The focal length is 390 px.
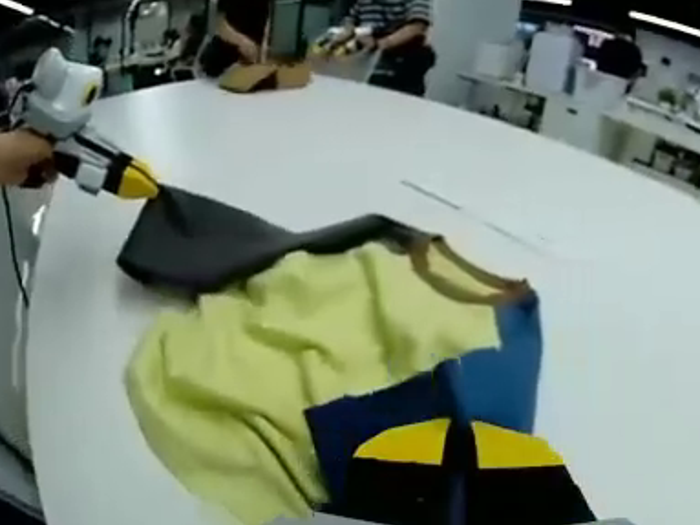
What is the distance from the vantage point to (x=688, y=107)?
2921mm

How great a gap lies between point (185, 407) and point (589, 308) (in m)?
0.379

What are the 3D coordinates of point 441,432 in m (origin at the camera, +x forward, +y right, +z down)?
(0.095, 0.022, 0.046)

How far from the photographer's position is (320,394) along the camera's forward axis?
253 mm

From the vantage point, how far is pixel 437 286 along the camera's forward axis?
0.371m

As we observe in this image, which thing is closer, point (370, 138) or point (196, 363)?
point (196, 363)

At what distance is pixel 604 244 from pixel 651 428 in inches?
12.42

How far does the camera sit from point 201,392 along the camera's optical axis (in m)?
0.240

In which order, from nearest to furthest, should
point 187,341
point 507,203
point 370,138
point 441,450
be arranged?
point 441,450
point 187,341
point 507,203
point 370,138

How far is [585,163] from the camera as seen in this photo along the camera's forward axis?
2.490 feet

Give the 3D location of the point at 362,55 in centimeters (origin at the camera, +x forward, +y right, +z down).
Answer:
(149.2, 1.5, -87.2)

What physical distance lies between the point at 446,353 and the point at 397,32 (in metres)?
1.712

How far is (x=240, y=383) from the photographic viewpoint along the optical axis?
0.855 feet

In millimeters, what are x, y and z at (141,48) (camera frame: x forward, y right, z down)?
(4067, -2984, -2659)

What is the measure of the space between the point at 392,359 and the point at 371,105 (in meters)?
0.992

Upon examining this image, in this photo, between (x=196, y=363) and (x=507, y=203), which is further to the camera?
(x=507, y=203)

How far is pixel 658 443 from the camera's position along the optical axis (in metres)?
0.200

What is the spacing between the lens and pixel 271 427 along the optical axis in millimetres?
230

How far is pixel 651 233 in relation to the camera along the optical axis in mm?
486

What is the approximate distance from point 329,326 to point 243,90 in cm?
120.1

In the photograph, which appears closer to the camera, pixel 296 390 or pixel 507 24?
pixel 296 390

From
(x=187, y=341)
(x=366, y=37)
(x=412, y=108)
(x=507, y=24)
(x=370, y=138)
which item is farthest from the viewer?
(x=507, y=24)

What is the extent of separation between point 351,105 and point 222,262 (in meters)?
0.891
